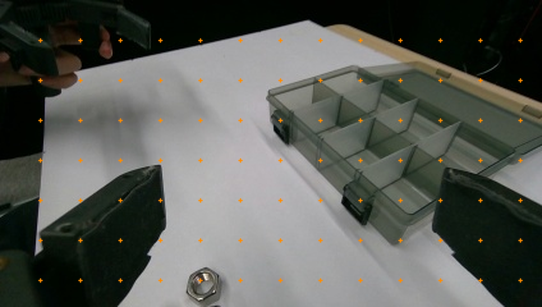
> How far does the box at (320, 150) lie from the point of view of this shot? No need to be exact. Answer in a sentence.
The camera is 0.25m from the box at (320, 150).
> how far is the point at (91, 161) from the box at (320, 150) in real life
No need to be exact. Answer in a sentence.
I get 0.24m.
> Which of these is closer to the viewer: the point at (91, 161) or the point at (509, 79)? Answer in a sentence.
The nearer one is the point at (91, 161).
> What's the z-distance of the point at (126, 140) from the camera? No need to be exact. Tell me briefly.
Somewhere near 0.32m.
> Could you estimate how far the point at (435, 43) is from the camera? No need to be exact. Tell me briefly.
Depth: 1.38m.
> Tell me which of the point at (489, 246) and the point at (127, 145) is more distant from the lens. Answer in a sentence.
The farther one is the point at (127, 145).
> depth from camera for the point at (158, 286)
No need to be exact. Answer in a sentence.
I'd say 0.20m.
